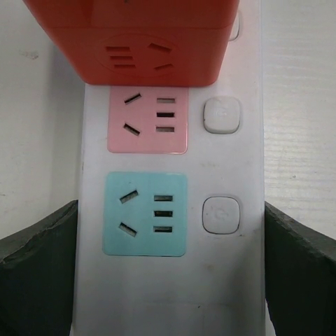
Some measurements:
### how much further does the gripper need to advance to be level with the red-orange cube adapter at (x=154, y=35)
About 12 millimeters along the axis.

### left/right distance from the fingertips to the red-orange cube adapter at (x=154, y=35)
It's 5 millimeters left.

